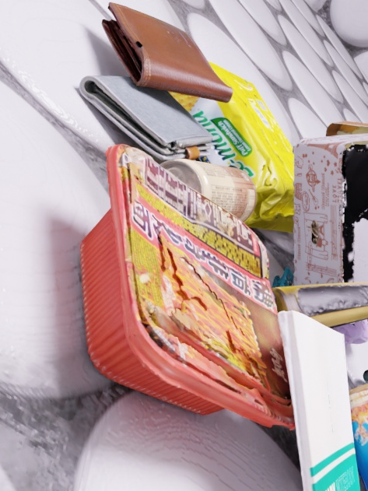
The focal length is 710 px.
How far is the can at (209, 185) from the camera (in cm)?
65.2
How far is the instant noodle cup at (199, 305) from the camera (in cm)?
48.3
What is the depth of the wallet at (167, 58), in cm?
71.2
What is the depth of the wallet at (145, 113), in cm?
68.3
